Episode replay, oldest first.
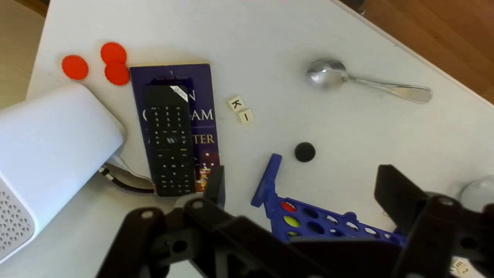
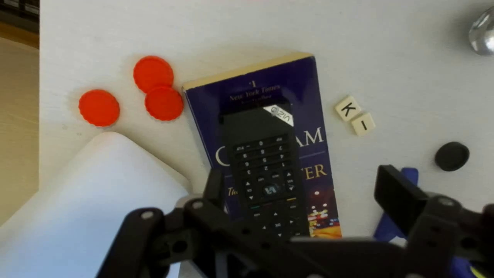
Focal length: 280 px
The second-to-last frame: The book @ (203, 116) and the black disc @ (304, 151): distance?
16.5 centimetres.
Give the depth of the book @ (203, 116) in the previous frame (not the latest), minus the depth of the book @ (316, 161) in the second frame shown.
13.2 centimetres.
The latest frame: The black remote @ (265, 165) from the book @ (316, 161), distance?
5.8 centimetres.
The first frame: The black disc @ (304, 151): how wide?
3.2 centimetres.
